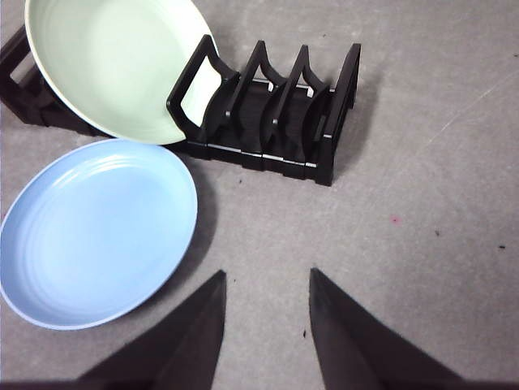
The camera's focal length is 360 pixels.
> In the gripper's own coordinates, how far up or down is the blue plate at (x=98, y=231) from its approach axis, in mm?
96mm down
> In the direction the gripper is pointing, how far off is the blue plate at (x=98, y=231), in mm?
~225mm
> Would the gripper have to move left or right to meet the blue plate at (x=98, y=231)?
left
